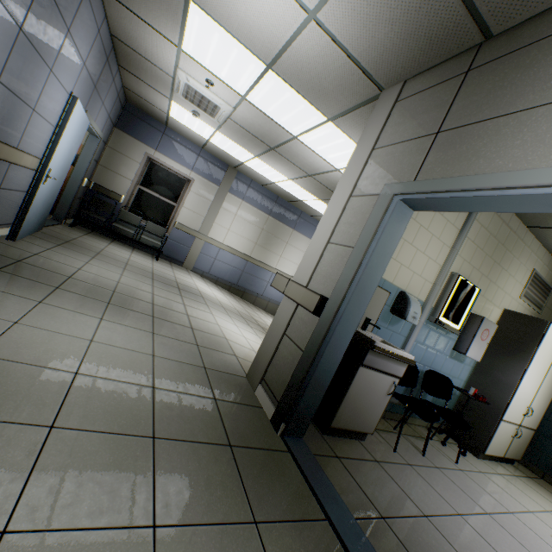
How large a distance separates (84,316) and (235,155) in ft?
18.5

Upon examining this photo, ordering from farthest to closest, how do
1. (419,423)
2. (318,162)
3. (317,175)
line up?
(317,175) → (318,162) → (419,423)

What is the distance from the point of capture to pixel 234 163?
7.68 m

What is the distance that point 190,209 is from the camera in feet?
26.1

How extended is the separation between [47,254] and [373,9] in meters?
4.58

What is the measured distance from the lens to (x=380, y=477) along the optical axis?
2.28 meters

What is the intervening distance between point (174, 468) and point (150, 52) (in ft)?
17.4

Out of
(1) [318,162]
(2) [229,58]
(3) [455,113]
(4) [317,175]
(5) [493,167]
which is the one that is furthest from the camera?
(4) [317,175]

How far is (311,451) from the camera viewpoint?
2.18m

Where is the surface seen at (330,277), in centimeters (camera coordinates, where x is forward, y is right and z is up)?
(243, 48, -1)

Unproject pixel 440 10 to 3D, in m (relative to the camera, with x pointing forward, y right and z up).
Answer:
(1.92, 1.14, 1.84)

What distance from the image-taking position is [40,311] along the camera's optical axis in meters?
2.32

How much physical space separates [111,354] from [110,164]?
6.55m

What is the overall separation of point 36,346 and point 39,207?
3.09 meters

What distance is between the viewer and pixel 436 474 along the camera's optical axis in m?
2.79

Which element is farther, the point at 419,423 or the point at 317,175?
the point at 317,175

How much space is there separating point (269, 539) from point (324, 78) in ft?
12.7

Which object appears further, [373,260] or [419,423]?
[419,423]

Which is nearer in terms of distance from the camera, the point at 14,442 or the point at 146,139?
the point at 14,442

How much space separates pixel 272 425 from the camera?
2.27 metres

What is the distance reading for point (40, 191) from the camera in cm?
371

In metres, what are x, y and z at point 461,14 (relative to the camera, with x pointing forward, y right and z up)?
(1.88, 1.26, 1.78)

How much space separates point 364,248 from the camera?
7.12ft
